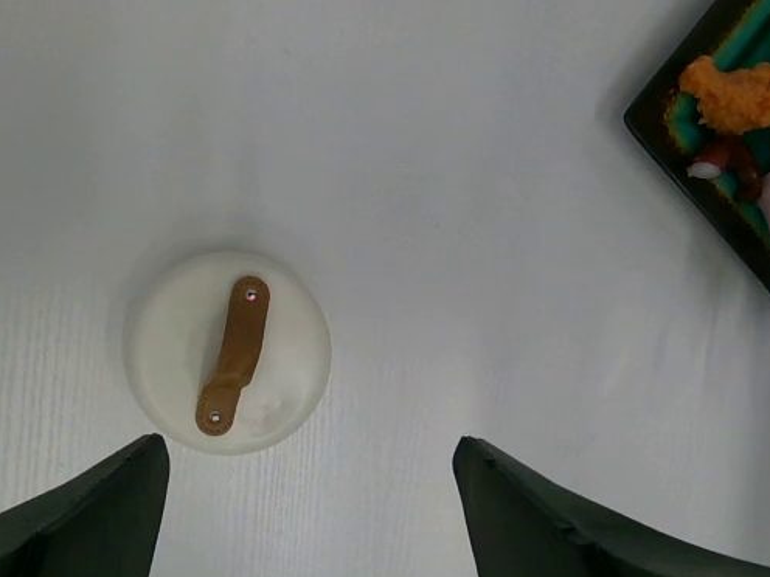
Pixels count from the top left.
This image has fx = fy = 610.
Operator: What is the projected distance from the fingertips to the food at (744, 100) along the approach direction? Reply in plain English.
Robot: Roughly 10.0 inches.
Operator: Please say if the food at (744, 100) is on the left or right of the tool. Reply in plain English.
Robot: That's right.
